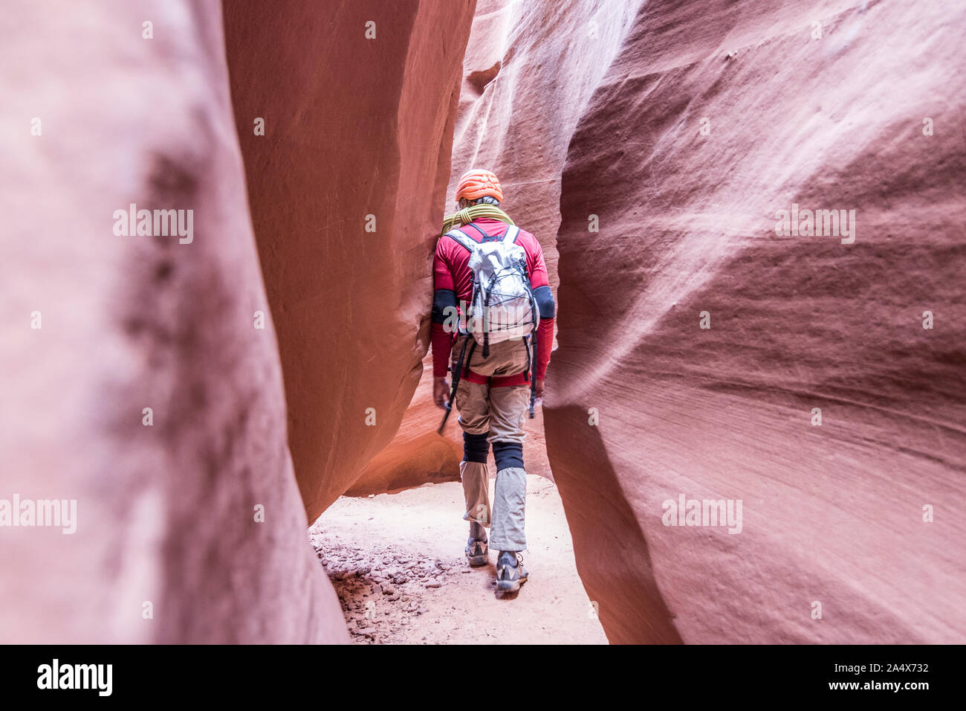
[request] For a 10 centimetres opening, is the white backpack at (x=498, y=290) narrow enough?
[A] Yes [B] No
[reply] [B]
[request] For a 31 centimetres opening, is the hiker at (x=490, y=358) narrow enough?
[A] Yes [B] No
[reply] [B]
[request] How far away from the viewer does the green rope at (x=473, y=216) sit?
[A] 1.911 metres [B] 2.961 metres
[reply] [B]
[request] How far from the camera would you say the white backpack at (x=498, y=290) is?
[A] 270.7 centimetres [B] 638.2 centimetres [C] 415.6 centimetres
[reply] [A]
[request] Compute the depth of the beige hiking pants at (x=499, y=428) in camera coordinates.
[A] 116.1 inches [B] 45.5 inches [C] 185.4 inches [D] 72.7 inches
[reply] [A]
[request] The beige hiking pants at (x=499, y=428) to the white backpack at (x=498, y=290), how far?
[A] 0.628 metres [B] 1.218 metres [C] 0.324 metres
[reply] [A]
